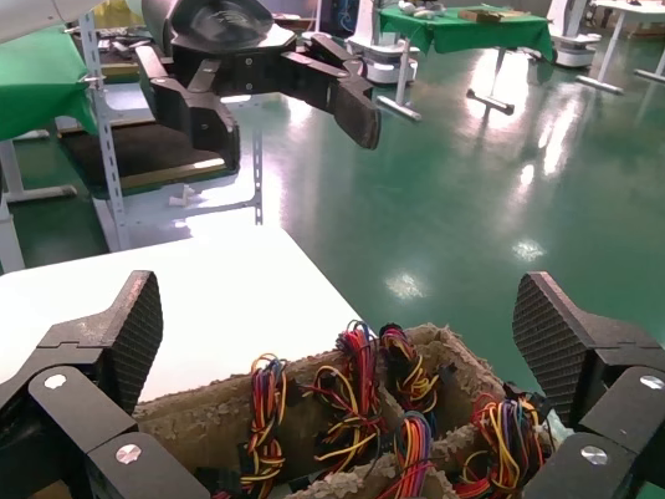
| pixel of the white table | (182, 285) |
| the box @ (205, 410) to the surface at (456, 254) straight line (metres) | 1.77 |
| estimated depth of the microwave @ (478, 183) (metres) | Not in frame. |
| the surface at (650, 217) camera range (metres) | 2.40 |
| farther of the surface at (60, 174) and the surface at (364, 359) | surface at (60, 174) |
